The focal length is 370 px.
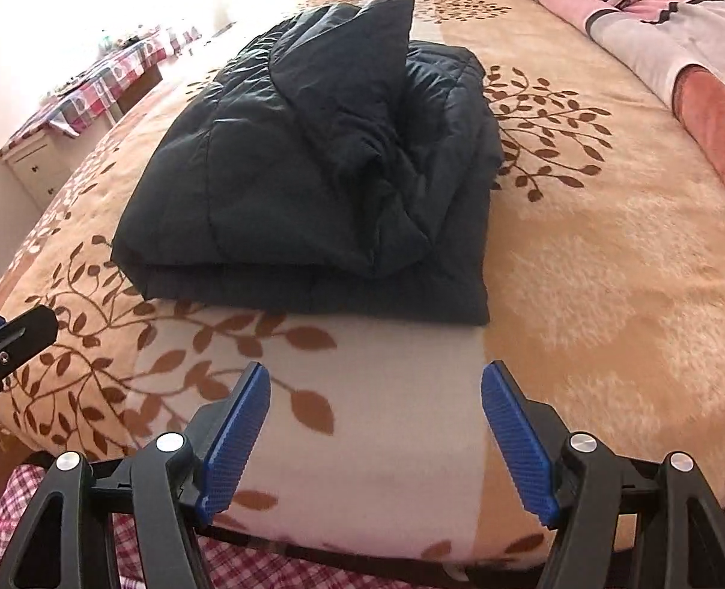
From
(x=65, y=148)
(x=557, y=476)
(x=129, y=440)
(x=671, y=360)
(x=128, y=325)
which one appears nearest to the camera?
(x=557, y=476)

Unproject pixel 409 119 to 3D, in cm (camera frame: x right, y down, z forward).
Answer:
(3.3, -12.4, 24.1)

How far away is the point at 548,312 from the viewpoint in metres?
0.230

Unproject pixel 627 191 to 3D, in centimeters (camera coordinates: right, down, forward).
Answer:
(25.7, -9.7, 28.4)

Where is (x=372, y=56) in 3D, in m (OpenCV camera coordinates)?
(0.005, -0.161, 0.216)

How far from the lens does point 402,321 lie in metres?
0.242

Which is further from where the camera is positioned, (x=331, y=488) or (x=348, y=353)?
(x=348, y=353)

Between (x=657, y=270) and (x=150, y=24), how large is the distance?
7.858 ft

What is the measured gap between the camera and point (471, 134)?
0.743 ft

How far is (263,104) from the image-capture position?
0.218 meters

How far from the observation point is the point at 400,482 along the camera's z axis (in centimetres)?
19.0

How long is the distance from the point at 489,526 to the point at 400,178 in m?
0.210

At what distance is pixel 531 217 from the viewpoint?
281 mm

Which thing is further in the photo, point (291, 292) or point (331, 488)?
point (291, 292)

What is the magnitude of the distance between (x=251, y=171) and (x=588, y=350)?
0.243 m

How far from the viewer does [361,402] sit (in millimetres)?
216

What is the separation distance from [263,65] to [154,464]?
283mm

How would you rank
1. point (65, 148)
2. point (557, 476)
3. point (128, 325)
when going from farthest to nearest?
point (65, 148) → point (128, 325) → point (557, 476)

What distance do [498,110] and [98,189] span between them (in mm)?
574

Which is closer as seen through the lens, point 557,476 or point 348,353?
point 557,476

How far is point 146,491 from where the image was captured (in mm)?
59

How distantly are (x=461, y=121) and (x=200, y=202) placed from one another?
0.586 ft

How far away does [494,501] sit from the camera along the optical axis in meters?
0.176
